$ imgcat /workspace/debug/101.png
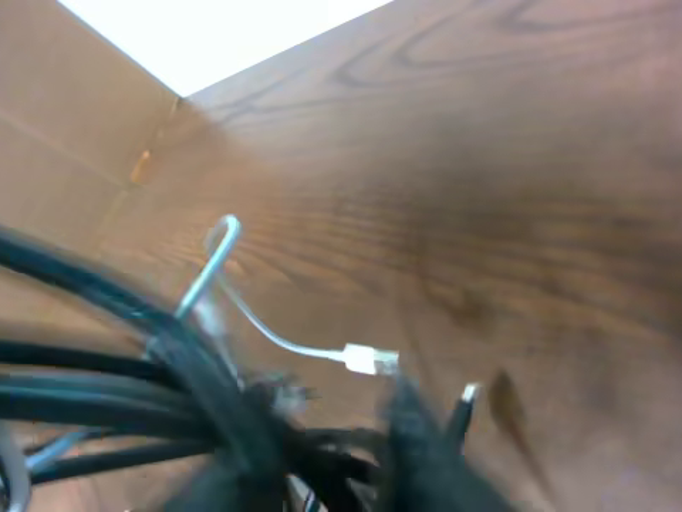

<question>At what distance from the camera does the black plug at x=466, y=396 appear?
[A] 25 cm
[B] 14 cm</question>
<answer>A</answer>
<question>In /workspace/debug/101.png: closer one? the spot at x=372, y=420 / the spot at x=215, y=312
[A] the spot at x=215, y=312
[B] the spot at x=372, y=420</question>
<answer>B</answer>
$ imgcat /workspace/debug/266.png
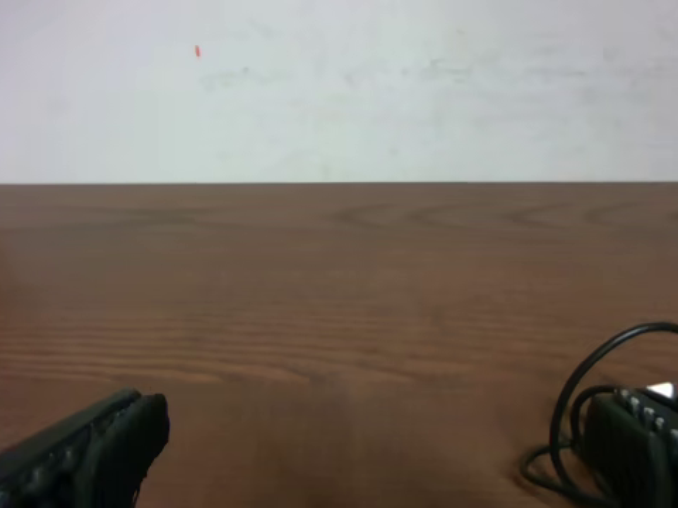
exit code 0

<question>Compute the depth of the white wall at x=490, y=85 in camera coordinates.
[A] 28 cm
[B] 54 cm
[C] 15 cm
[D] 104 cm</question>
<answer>B</answer>
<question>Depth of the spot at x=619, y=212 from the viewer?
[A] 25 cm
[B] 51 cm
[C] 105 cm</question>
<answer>B</answer>
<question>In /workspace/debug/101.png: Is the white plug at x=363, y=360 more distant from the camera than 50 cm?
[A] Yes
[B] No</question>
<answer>B</answer>
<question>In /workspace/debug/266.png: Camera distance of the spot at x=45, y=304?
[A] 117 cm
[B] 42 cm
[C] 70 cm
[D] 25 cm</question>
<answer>B</answer>
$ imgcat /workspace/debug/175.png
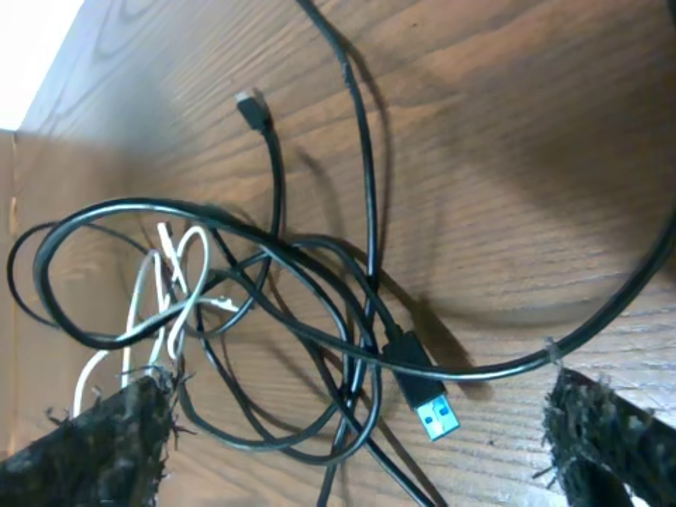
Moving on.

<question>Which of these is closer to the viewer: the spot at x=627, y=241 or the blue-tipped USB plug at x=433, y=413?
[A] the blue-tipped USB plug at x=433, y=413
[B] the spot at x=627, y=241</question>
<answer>B</answer>
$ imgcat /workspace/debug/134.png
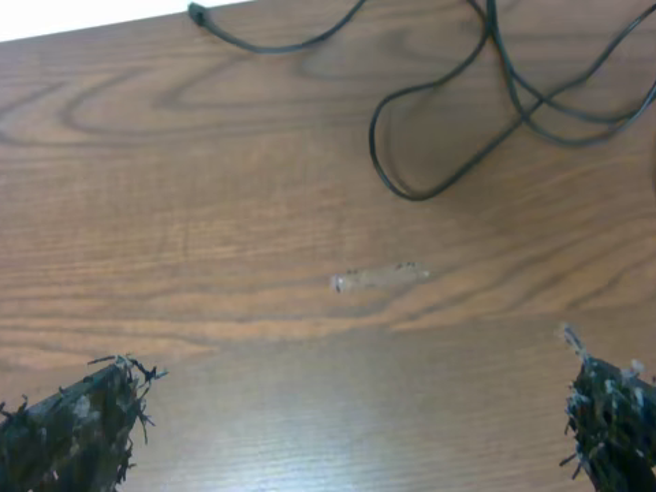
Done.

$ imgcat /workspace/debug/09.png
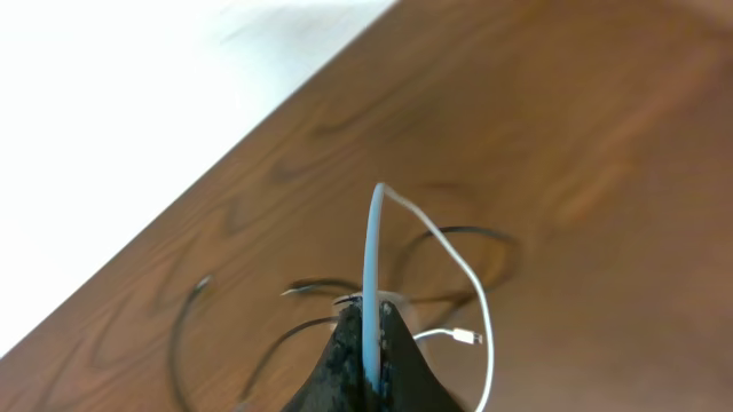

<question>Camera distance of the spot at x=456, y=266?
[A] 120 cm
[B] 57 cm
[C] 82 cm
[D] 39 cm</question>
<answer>D</answer>
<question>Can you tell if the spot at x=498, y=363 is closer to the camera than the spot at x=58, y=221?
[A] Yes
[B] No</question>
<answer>A</answer>
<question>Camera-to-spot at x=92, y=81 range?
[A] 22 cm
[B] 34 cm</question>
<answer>B</answer>
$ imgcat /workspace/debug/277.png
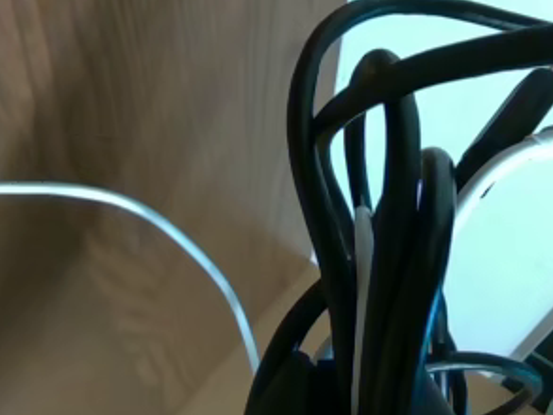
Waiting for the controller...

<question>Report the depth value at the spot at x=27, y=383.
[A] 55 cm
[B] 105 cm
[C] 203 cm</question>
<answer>A</answer>
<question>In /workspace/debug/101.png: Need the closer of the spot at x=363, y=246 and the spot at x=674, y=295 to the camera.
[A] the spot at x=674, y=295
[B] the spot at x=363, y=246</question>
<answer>A</answer>
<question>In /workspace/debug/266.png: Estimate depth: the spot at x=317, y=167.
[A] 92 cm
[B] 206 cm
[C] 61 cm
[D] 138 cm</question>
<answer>C</answer>
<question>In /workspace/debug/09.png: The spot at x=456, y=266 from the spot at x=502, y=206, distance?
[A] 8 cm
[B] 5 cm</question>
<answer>A</answer>
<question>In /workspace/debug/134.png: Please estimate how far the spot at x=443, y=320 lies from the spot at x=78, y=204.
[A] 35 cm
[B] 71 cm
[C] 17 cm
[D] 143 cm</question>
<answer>A</answer>
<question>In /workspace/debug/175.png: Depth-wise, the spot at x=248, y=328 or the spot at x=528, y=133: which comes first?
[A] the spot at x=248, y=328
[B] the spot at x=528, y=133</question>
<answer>B</answer>
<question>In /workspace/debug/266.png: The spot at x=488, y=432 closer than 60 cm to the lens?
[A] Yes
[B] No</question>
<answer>A</answer>
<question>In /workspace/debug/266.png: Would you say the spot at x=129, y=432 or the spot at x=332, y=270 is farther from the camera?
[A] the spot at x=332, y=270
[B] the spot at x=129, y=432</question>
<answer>A</answer>
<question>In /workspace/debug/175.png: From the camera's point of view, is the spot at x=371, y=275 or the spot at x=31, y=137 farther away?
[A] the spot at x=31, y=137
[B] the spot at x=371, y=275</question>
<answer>A</answer>
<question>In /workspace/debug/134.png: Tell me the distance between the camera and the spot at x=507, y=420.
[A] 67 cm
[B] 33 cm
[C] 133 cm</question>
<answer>B</answer>
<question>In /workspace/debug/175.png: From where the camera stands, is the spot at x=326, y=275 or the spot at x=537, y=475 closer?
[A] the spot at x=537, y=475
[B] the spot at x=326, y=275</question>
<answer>A</answer>
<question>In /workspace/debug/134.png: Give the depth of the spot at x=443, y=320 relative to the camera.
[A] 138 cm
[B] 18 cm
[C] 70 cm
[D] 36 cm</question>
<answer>D</answer>
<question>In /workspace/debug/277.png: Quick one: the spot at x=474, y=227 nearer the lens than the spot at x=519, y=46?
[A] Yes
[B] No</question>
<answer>B</answer>
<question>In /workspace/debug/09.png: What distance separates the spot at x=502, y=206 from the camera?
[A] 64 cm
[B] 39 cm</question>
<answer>B</answer>
